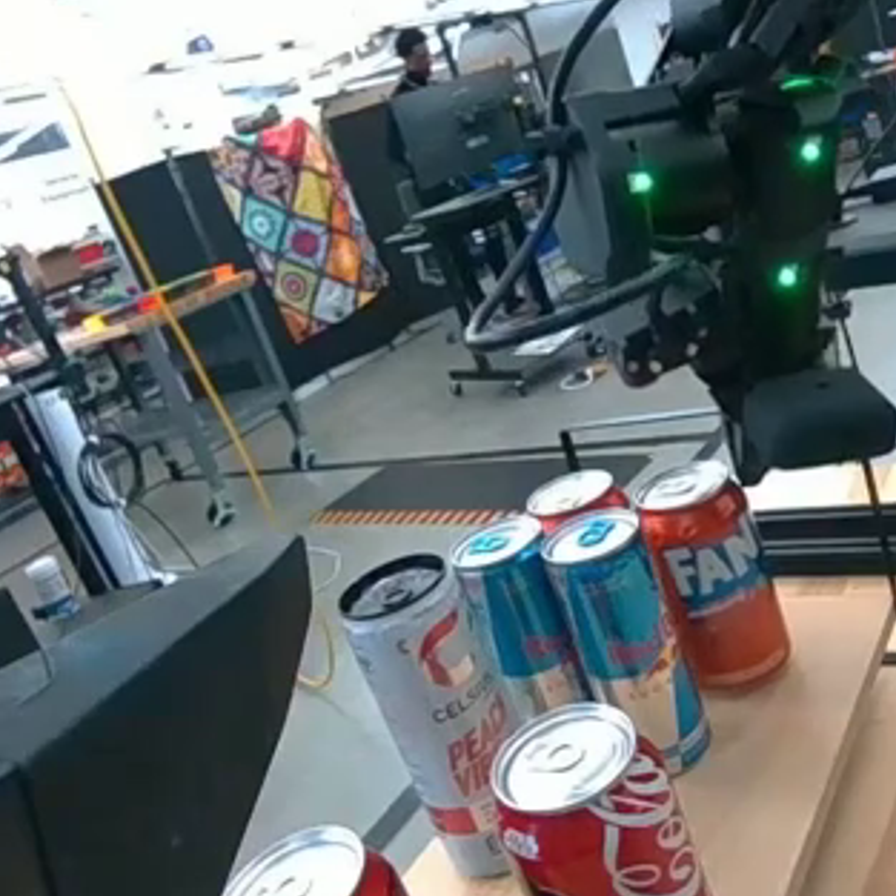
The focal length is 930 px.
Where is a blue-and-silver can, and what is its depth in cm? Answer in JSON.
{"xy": [599, 565], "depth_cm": 44.6}
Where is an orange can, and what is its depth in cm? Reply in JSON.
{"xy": [699, 533], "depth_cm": 49.9}
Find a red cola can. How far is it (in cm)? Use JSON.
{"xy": [591, 817], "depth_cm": 30.5}
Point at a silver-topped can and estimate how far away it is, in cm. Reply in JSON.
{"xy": [407, 619], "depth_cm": 41.2}
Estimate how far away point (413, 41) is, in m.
5.315
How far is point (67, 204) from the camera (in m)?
5.500
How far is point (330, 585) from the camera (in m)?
3.147
